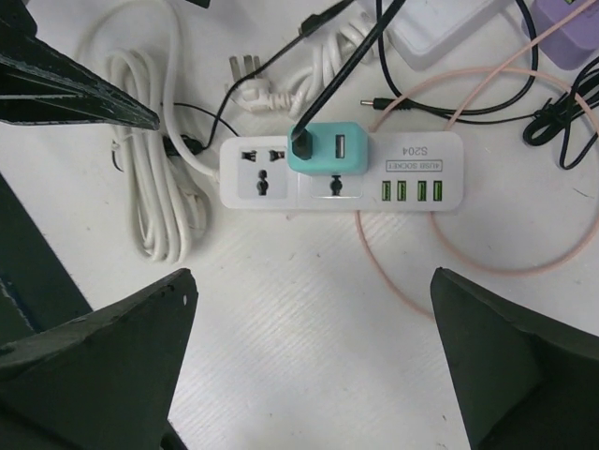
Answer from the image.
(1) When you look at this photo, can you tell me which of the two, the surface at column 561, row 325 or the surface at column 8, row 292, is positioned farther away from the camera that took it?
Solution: surface at column 8, row 292
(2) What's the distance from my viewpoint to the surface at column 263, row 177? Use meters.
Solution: 0.270
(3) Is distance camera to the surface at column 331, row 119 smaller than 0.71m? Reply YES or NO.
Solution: YES.
